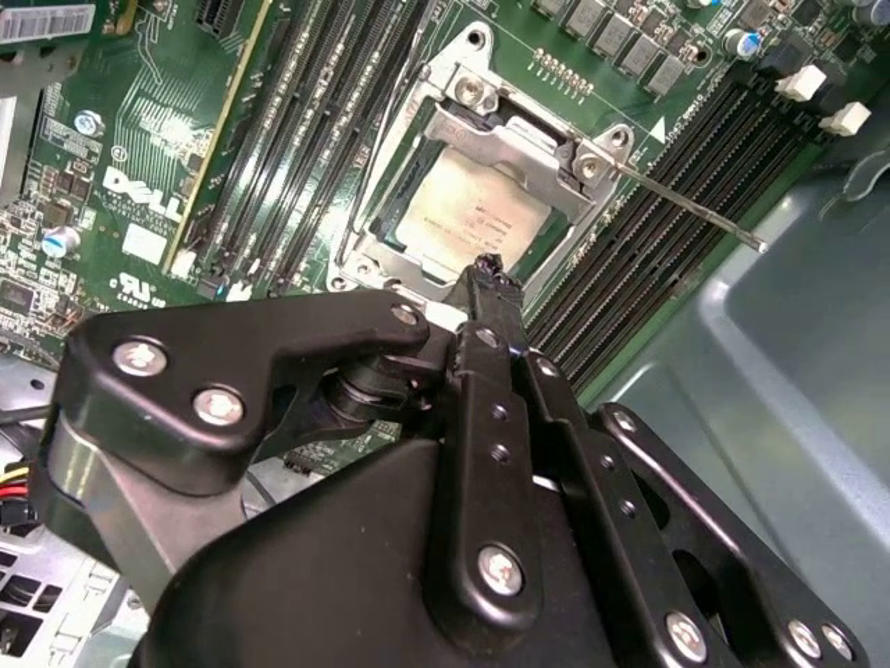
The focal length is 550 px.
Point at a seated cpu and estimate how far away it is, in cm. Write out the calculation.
Pixel: (467, 221)
Opposite edges: (418, 190), (518, 257)
Size in pixels = sqrt((518 - 418)^2 + (257 - 190)^2) = 120 px
True size ≈ 4.2 cm
Distance from the camera = focal length * true size / size in pixels = 550 * 4.2 / 120 = 19.2 cm
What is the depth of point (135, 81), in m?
0.166
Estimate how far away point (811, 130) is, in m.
0.168
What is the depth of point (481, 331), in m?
0.126
